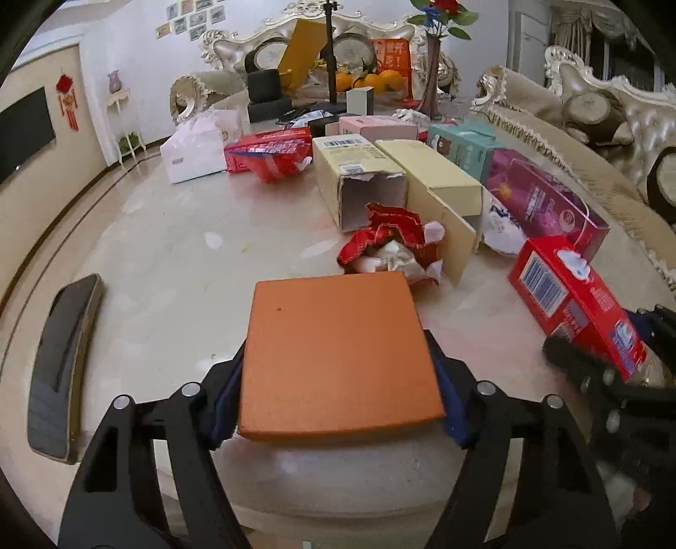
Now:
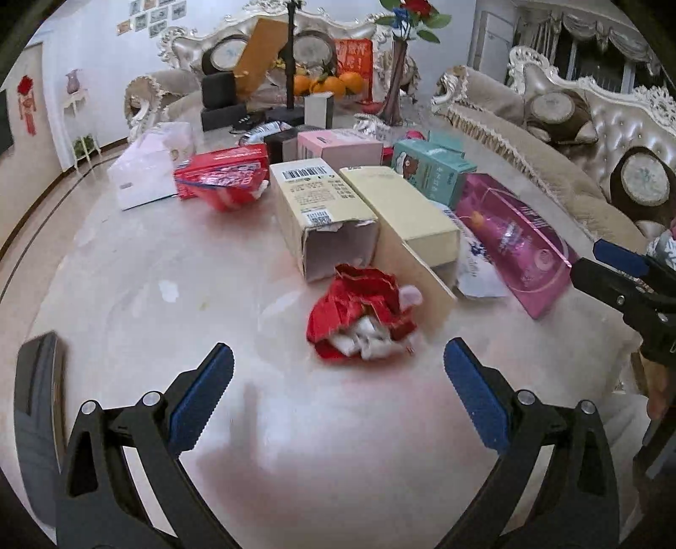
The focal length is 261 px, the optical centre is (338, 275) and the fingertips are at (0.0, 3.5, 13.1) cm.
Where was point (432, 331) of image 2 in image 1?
[457, 275]
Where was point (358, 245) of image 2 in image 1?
[388, 196]
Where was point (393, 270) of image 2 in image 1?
[419, 212]
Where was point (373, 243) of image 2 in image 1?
[403, 197]
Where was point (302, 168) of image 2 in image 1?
[341, 139]
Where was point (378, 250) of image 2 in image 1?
[407, 203]
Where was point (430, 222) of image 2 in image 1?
[456, 179]
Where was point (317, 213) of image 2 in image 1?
[352, 166]
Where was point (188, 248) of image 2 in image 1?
[234, 210]
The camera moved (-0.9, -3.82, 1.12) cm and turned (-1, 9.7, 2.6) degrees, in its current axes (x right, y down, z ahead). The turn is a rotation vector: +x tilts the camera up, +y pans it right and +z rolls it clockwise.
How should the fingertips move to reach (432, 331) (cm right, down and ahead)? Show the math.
Same point in image 1: (457, 275)
Lens distortion: small
With the camera's turn undone = (457, 275) rotated by (1, -9.7, -2.6) degrees = (407, 266)
Parallax in y = 266 - 331 = -65 px
Pixels from centre = 266 - 275 = -9 px
Depth = (focal length × move down - pixels from centre × move ahead) / parallax = (261 × (-3.82) - (-9) × 1.12) / (-65) = (-997.02 - (-10.08)) / (-65) = -986.94 / (-65) = 15.2 cm
Right of the camera ≈ 5.9 cm
Down from the camera ≈ 3.5 cm
From the fingertips = (right, down, depth) - fingertips = (5.9, 3.5, 15.2) - (0.0, 3.5, 13.1) = (5.9, 0.0, 2.1) cm
Between the fingers? no
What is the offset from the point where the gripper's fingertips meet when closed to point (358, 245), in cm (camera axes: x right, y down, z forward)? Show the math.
Same point in image 1: (388, 196)
Lens distortion: small
With the camera's turn undone = (388, 196) rotated by (1, -9.7, -2.6) degrees = (340, 191)
Parallax in y = 191 - 245 = -54 px
Pixels from centre = 191 - 275 = -84 px
Depth = (focal length × move down - pixels from centre × move ahead) / parallax = (261 × (-3.82) - (-84) × 1.12) / (-54) = (-997.02 - (-94.08)) / (-54) = -902.94 / (-54) = 16.7 cm
Right of the camera = (x - centre x) × depth / focal length = (358 - 338) × 16.7 / 261 = 1.3 cm
Down from the camera = (y - centre y) × depth / focal length = (245 - 275) × 16.7 / 261 = -1.9 cm
From the fingertips = (right, down, depth) - fingertips = (1.3, -1.9, 16.7) - (0.0, 3.5, 13.1) = (1.3, -5.4, 3.6) cm
Between the fingers? no
